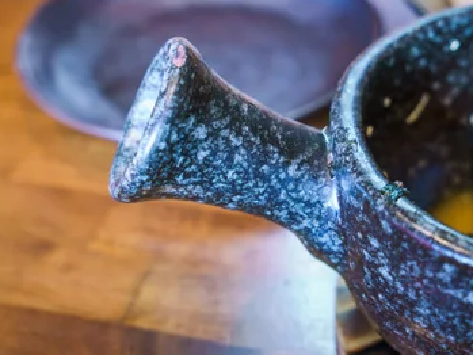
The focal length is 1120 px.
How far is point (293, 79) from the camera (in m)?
0.424
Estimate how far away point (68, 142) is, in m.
0.400
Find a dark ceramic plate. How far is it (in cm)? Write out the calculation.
Pixel: (206, 7)
Endpoints: (16, 53), (374, 12)
Size in the image = sqrt((374 - 16)^2 + (53 - 12)^2) = 360 px
Physical size: about 14.5 cm
Depth = focal length * physical size / size in the image = 1120 * 14.5 / 360 = 45.1 cm
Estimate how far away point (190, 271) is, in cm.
34.8
